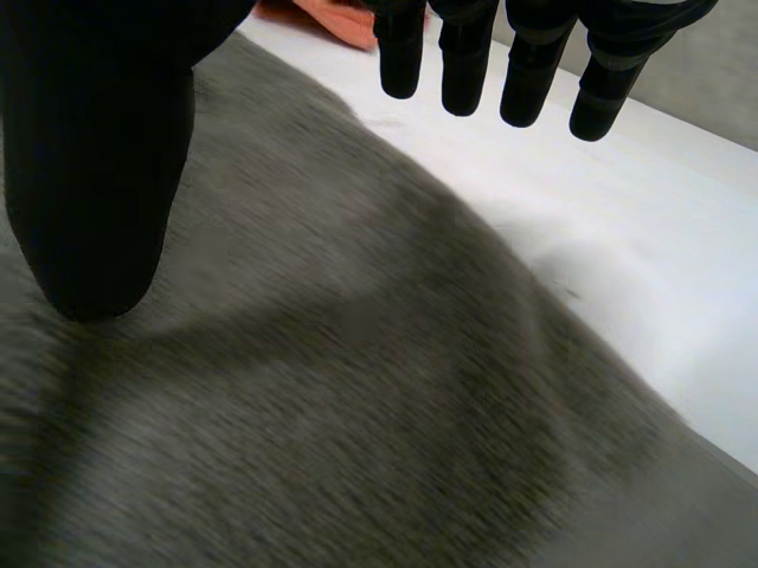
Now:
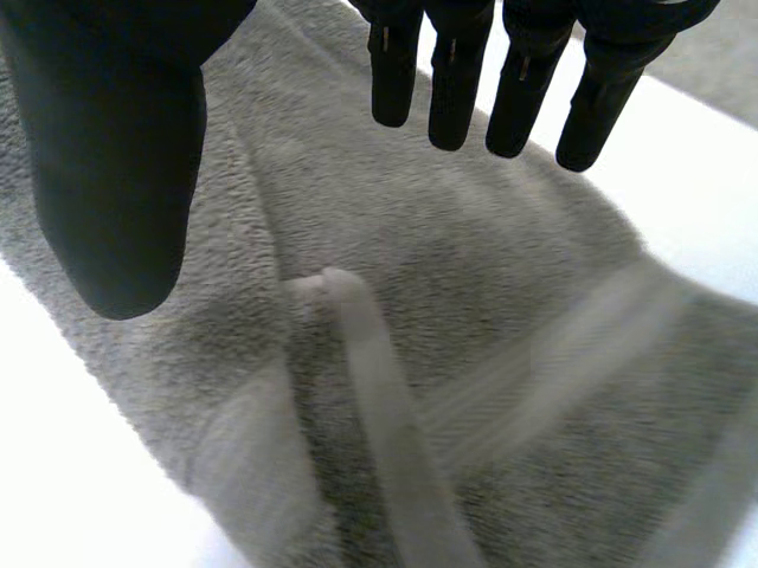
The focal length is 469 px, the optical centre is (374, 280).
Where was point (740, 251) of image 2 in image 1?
out of view
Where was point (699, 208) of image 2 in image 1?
out of view
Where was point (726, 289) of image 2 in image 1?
out of view
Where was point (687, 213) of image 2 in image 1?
out of view
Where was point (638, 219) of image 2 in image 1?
out of view
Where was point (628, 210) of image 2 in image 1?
out of view
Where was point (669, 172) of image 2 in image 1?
out of view
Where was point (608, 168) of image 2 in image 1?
out of view
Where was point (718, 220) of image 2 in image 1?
out of view
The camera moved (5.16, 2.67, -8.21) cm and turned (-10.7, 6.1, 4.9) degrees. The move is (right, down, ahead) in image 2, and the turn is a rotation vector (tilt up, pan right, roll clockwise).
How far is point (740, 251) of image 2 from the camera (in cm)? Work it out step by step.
Same point in image 1: out of view, so can't triangulate
Depth: about 30.3 cm
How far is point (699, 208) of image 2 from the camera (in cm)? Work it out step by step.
Same point in image 1: out of view, so can't triangulate
Depth: about 33.0 cm
